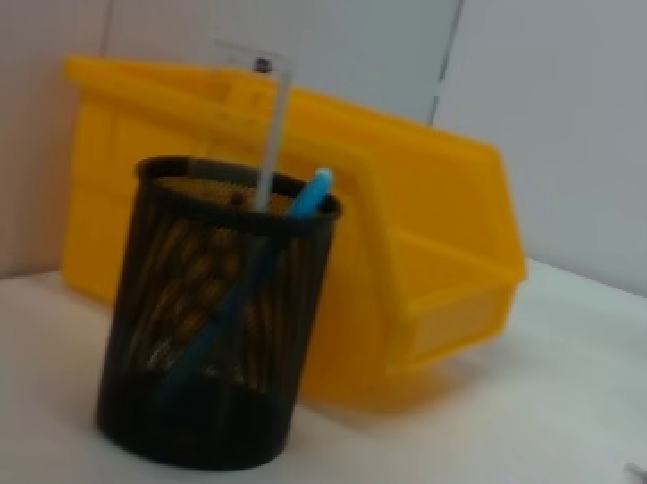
pixel x=638, y=163 depth estimate: 857 mm
distance from camera to pixel x=379, y=450: 470 mm
closest to lens, pixel x=631, y=345 or pixel x=444, y=449: pixel x=444, y=449
closer: pixel x=363, y=240 or pixel x=572, y=90: pixel x=363, y=240
